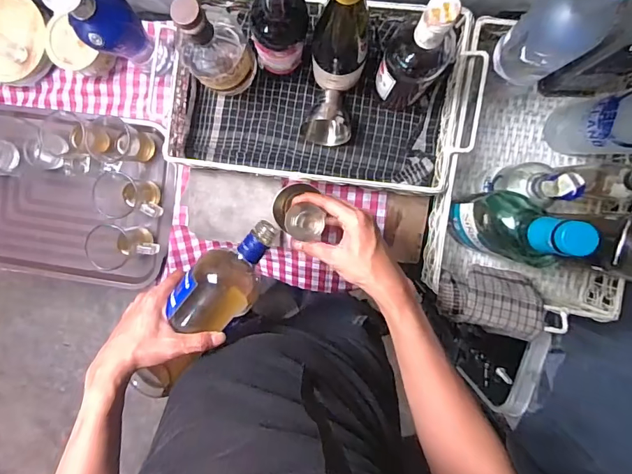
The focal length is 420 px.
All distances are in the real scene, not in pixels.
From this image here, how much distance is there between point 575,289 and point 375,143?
37.1 centimetres

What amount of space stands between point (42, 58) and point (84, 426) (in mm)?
609

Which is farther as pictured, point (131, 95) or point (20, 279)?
point (20, 279)

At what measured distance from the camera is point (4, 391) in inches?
59.16

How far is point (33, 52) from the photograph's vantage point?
2.140 feet

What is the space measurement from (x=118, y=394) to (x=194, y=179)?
344 mm

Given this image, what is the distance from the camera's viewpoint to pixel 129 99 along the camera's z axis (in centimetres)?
70.6

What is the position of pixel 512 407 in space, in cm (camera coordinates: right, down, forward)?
(36.3, 31.9, 86.5)

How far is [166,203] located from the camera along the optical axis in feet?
2.327

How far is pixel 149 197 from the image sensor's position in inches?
26.72

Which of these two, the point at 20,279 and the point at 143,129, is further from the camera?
the point at 20,279

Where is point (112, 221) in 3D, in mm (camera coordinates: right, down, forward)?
(-369, -28, 710)

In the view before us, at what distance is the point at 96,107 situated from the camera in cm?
70.8

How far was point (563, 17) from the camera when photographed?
1.447 ft

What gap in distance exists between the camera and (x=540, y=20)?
471mm

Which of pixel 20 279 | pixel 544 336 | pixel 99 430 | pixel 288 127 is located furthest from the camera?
pixel 20 279

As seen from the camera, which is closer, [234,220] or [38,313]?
[234,220]

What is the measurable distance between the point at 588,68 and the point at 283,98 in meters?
0.404

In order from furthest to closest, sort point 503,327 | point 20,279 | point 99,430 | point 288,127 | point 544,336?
1. point 20,279
2. point 544,336
3. point 288,127
4. point 503,327
5. point 99,430

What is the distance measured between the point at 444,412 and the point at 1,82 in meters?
0.869

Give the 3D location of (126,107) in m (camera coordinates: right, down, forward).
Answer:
(-0.346, -0.235, 0.705)

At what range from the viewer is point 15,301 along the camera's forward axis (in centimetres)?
144.8

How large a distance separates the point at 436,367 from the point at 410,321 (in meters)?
0.053
